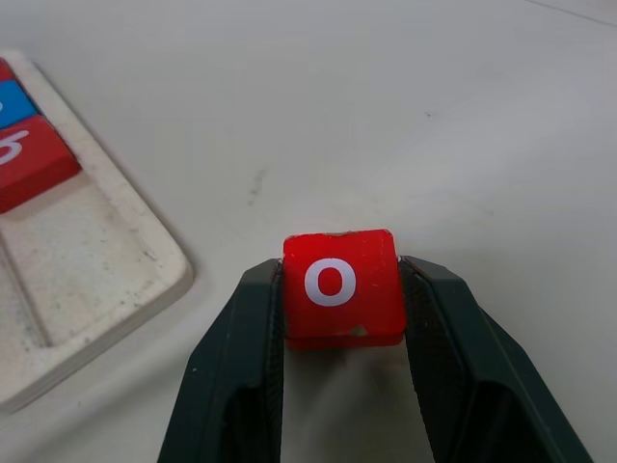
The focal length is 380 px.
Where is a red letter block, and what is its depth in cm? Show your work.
Pixel: (341, 280)
Edge pixels: (339, 233), (347, 348)
Size in pixels = √((347 - 339)² + (348 - 233)²) = 115 px
Physical size ≈ 2.8 cm
Distance from the camera = focal length · physical size / size in pixels = 380 · 2.8 / 115 = 9.3 cm
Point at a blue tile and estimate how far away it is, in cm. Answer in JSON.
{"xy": [15, 106], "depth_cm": 15.2}
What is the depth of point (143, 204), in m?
0.13
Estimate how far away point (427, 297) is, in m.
0.08
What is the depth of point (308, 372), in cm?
9.5
